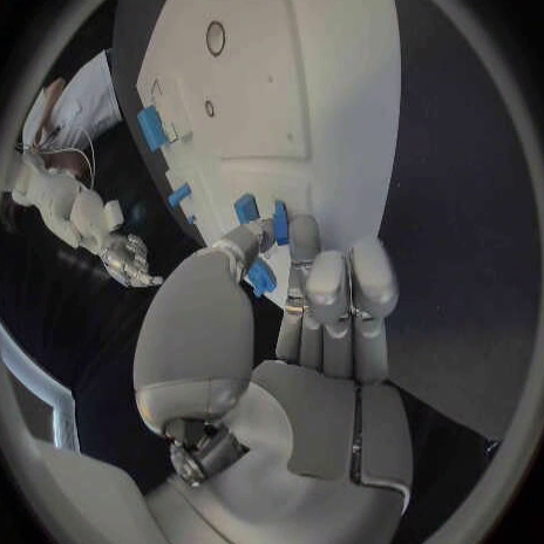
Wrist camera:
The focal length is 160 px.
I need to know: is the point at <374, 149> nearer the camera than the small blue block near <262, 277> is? Yes.
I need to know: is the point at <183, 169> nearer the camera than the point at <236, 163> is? No.
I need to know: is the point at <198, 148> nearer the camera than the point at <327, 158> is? No.
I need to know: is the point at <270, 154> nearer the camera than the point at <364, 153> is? No.
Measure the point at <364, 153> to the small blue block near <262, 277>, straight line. 187 mm.
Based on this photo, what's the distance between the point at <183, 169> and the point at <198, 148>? 83 mm.
